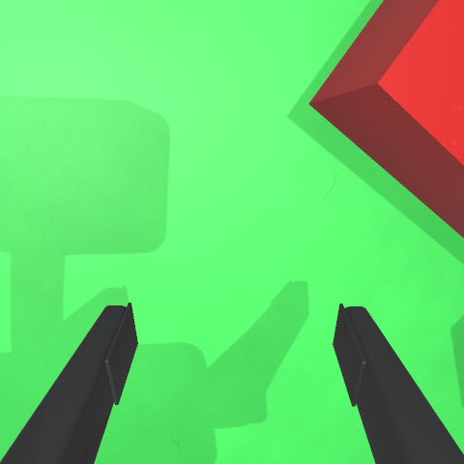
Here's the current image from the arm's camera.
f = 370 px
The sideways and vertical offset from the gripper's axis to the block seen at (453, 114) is 1.9 in to the right and 2.2 in up.
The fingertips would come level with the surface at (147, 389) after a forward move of 0.3 in.
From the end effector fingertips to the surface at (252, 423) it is 2.3 in.
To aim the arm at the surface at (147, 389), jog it 1.2 in to the left and 1.5 in down.
